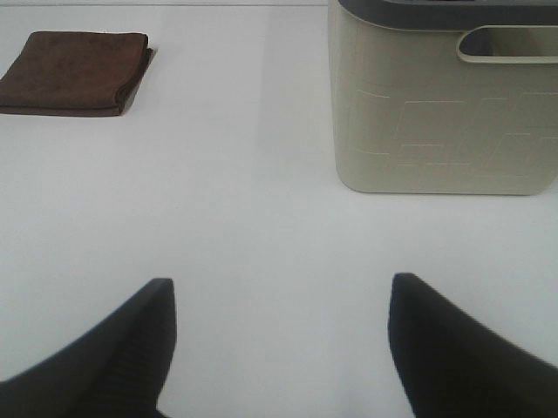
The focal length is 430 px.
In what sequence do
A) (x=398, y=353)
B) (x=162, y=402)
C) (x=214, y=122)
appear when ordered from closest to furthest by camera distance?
(x=398, y=353)
(x=162, y=402)
(x=214, y=122)

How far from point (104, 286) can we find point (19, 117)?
270mm

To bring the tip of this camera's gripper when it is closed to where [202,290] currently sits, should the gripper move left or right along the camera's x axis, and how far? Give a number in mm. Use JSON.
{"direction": "left", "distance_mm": 66}

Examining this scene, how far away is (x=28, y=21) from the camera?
0.66 meters

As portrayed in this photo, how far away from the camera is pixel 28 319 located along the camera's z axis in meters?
0.36

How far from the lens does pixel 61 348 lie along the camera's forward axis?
0.35 meters

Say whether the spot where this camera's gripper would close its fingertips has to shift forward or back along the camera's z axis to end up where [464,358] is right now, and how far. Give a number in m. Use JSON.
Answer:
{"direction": "back", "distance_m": 0.041}

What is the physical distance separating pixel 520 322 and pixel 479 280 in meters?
0.04

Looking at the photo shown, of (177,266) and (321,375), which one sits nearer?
(321,375)

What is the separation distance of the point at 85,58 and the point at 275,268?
39.0 centimetres

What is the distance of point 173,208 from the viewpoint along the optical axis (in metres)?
0.43

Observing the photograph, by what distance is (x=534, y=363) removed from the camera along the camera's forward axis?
76 mm

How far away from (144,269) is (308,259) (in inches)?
5.80

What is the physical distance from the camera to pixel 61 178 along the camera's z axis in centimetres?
46.1

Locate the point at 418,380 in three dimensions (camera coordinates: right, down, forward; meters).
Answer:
(0.032, 0.043, 0.101)

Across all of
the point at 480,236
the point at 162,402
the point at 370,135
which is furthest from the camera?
the point at 480,236

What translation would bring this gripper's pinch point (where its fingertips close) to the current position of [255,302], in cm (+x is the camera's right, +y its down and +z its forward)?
(-2.1, 6.1, 25.0)

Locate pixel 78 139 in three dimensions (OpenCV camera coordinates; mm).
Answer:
(-228, -62, 498)

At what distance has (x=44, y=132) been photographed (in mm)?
505

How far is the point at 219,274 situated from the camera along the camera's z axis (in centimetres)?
38.7

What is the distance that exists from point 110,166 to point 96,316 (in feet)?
0.56

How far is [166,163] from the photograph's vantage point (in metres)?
0.47

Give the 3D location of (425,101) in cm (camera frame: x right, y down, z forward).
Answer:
(10.8, -6.8, 32.4)

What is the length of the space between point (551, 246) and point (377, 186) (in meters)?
0.16

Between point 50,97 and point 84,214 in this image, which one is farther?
point 50,97

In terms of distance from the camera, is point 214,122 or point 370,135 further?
point 214,122

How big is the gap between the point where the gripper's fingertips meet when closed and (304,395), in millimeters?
235
